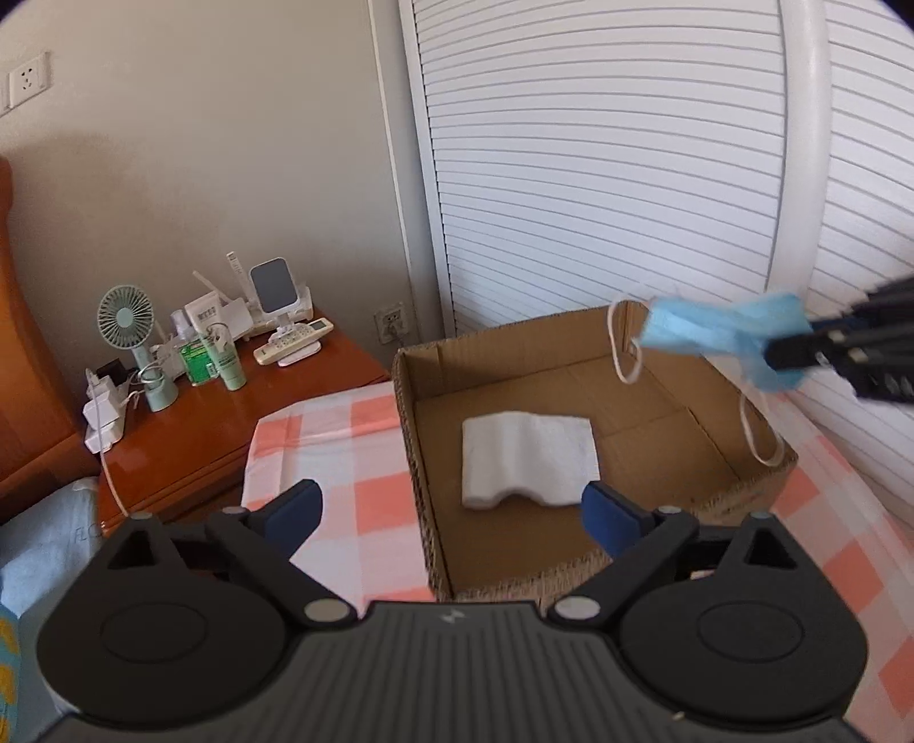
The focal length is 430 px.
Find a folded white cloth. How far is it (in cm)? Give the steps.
Pixel: (527, 460)
Edges: (462, 461), (597, 456)
Size in the image = sqrt((597 - 462)**2 + (461 - 456)**2) = 135 px
True size ~ 10.8 cm
Distance from the camera = focal length * true size / size in the image = 430 * 10.8 / 135 = 34.4 cm
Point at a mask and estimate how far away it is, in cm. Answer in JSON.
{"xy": [720, 332], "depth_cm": 18.4}
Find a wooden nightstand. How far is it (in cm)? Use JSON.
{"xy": [229, 422], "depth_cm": 54.0}
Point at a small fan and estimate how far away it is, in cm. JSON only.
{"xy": [128, 327], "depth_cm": 52.3}
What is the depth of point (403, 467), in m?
0.374
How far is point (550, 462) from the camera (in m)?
0.323
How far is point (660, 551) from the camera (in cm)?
7.4
